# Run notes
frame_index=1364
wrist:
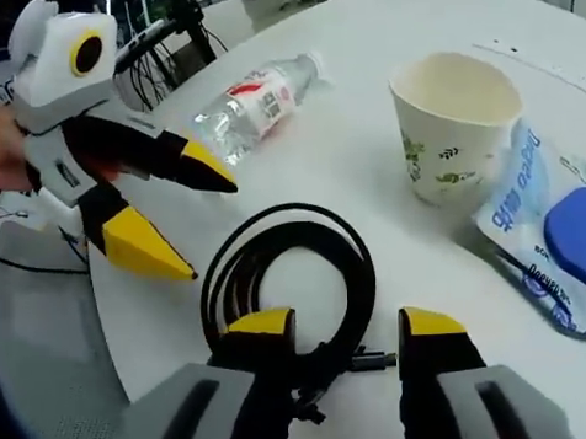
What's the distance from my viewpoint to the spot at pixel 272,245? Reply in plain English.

It's roughly 6.9 inches from the lens.

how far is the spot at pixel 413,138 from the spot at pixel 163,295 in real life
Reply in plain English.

The distance is about 8.7 inches.

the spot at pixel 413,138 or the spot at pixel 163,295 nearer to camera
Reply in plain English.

the spot at pixel 413,138

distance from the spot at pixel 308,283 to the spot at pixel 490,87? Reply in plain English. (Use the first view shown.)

~6.3 inches

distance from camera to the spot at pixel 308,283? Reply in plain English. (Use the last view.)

Depth: 6.4 inches.

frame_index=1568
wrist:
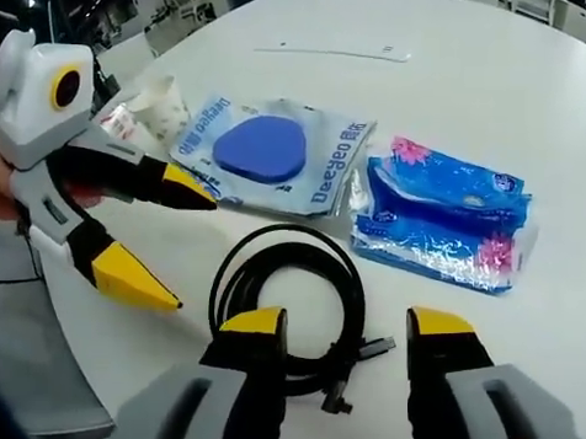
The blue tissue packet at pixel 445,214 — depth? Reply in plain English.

I'd say 6.4 inches.

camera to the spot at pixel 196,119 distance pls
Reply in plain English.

Estimated at 11.0 inches.

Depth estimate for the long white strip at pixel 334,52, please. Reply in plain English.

13.7 inches.

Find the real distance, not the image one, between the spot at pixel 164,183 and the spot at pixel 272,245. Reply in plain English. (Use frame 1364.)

Straight line: 7.2 inches.

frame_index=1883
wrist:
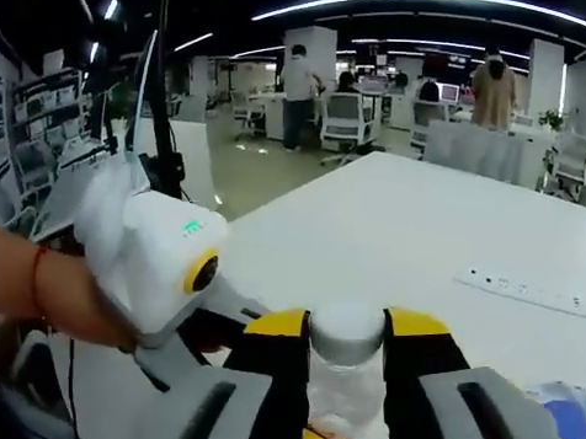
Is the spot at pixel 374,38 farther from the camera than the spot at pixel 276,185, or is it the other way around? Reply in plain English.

The spot at pixel 374,38 is more distant.

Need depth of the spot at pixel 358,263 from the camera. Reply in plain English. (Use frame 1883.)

Estimated at 16.8 inches.

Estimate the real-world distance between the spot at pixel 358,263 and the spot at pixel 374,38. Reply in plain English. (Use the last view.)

They're about 218.3 inches apart.

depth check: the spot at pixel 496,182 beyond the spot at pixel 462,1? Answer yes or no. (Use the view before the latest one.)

No.

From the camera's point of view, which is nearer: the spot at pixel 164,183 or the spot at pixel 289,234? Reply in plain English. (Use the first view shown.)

Closer: the spot at pixel 289,234

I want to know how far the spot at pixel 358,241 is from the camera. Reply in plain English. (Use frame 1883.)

I'd estimate 19.0 inches.

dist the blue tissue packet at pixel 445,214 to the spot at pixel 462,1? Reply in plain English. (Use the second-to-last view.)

approx 31.9 inches

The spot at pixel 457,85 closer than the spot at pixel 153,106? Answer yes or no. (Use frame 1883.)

No.

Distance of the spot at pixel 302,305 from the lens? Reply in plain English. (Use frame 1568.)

Estimated at 7.0 inches.

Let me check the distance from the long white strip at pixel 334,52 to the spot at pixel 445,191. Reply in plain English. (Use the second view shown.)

Estimated: 12.1 inches.

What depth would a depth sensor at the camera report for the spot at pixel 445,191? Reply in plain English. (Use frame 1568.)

Approximately 6.9 inches.

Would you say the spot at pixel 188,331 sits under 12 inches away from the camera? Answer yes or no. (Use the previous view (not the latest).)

Yes.

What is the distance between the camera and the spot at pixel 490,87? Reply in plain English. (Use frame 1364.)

3.8 inches.

